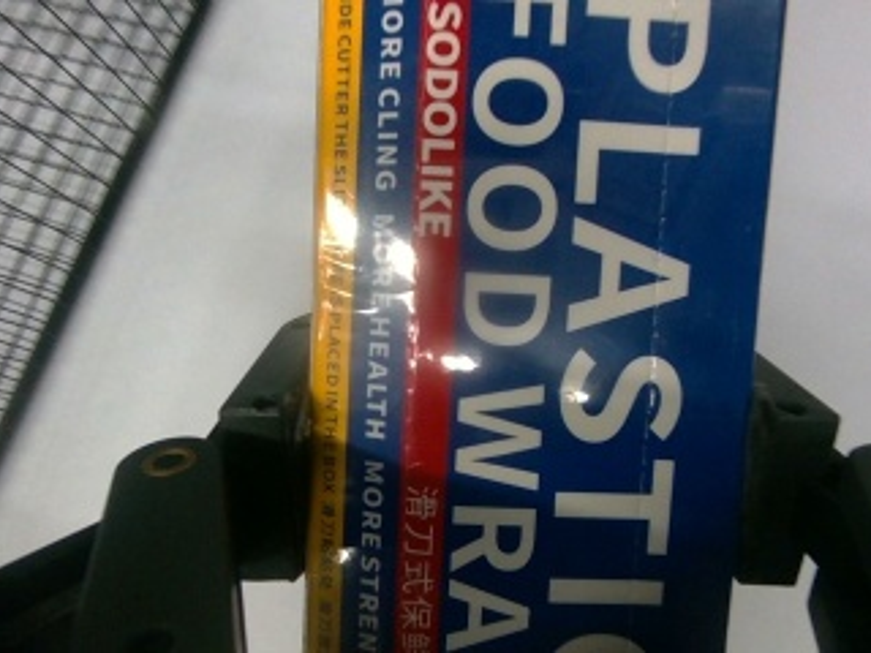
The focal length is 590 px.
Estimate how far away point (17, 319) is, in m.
0.245
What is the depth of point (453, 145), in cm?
6.0
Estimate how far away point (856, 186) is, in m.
0.229
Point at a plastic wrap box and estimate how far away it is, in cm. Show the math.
Position in the image: (543, 327)
Edge pixels: (316, 320), (751, 331)
Size in pixels = √((751 − 316)² + (331 − 320)²) = 435 px
Physical size ≈ 4.6 cm
Distance from the camera = focal length × physical size ÷ size in pixels = 590 × 4.6 ÷ 435 = 6.2 cm
